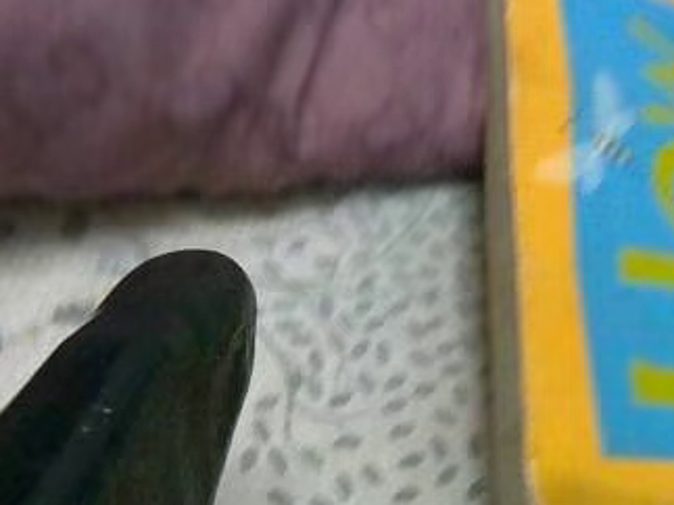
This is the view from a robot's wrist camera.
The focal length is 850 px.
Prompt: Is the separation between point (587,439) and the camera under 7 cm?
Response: no

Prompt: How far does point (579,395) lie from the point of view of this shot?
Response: 15.7 cm from the camera.

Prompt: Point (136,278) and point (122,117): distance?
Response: About 6.6 cm.

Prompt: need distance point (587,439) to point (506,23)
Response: Looks like 9.0 cm.

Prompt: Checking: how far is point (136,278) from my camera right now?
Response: 9.1 cm, roughly.

